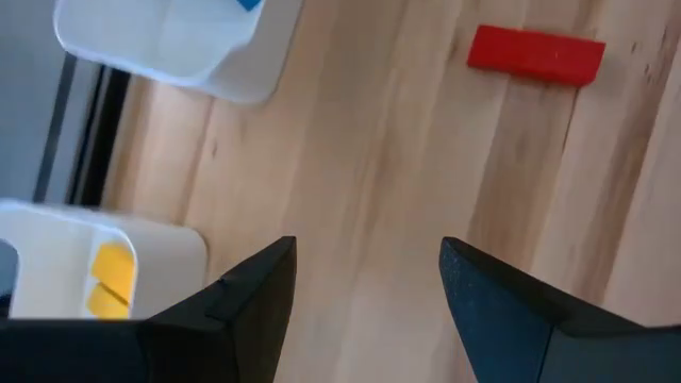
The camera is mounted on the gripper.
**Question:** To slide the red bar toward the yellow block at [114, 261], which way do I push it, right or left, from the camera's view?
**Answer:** left

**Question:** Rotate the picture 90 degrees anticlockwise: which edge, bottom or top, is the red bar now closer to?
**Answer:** top

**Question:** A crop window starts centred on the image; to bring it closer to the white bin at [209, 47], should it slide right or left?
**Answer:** left

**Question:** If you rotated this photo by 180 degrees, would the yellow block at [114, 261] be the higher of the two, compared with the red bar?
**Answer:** yes

